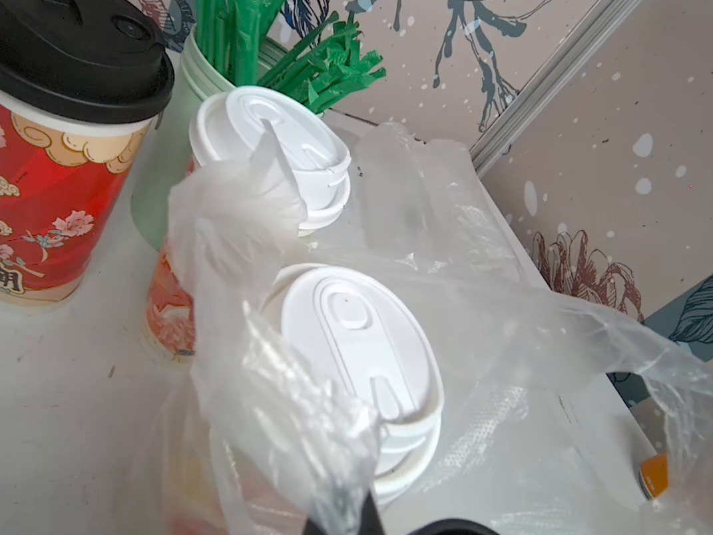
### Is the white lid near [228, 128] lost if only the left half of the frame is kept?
no

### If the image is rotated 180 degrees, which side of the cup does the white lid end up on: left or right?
left

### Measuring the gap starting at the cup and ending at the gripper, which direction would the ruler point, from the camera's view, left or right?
right

